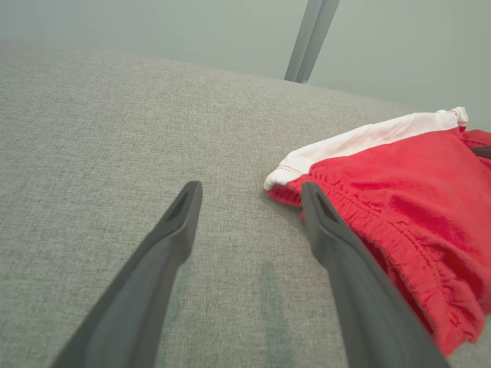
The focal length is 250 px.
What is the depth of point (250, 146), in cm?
20.2
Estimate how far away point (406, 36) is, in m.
0.553
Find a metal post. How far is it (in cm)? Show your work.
Pixel: (310, 41)
Opposite edges: (298, 34), (322, 44)
Span in pixels = √((322 − 298)² + (44 − 34)²) = 26 px
Physical span ≈ 6.1 cm
Distance from the camera = focal length × physical span / span in pixels = 250 × 6.1 / 26 = 58.7 cm
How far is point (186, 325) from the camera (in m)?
0.111
